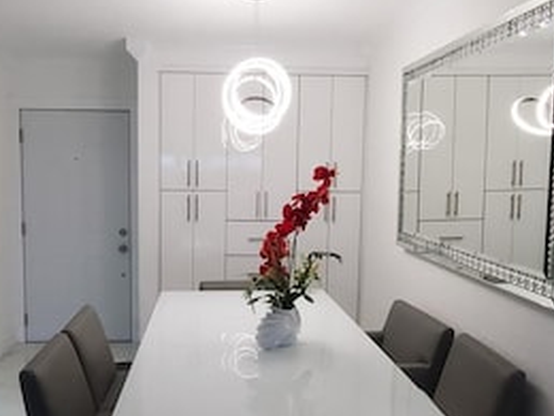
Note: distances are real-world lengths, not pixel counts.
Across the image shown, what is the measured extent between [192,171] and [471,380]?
8.31ft

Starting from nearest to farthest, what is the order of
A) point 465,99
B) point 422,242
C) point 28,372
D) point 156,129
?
point 28,372 → point 465,99 → point 422,242 → point 156,129

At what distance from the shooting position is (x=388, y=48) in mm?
3640

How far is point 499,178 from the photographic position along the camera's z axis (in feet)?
7.10

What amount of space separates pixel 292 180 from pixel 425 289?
4.82ft

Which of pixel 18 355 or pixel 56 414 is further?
pixel 18 355

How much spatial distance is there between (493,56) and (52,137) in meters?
3.49

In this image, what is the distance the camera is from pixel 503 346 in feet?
7.12

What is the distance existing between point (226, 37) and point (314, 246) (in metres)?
1.61

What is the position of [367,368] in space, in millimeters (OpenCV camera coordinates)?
(333, 601, 2116)

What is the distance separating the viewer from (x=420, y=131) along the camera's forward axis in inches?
117

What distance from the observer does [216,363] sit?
2102 mm

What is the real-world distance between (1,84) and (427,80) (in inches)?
126

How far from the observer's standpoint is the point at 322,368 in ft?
6.90

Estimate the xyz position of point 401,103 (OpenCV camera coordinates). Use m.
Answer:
(0.71, -0.60, 3.32)

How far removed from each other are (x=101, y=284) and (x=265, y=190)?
1.68m

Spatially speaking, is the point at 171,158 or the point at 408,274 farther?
the point at 171,158

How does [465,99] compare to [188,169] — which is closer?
[465,99]

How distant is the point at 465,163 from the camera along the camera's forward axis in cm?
246

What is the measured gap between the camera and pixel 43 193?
14.8ft

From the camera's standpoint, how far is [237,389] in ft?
6.09

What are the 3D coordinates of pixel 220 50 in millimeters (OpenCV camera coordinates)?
(-417, -1127, 4022)

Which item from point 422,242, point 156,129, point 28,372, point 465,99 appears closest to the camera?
point 28,372
